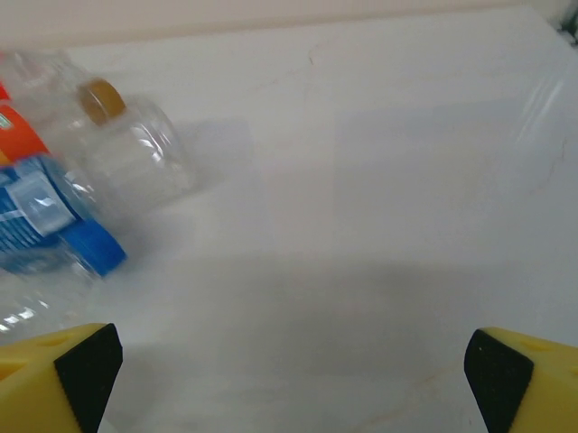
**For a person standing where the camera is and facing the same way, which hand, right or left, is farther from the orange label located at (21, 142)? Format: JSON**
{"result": "right"}

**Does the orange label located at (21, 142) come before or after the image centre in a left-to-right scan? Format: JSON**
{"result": "before"}

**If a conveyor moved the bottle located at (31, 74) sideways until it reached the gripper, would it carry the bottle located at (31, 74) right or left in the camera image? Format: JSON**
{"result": "right"}

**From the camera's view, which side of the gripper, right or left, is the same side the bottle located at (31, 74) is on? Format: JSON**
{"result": "left"}

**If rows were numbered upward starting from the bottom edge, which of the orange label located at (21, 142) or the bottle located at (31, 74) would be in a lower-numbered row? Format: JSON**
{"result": "the orange label"}

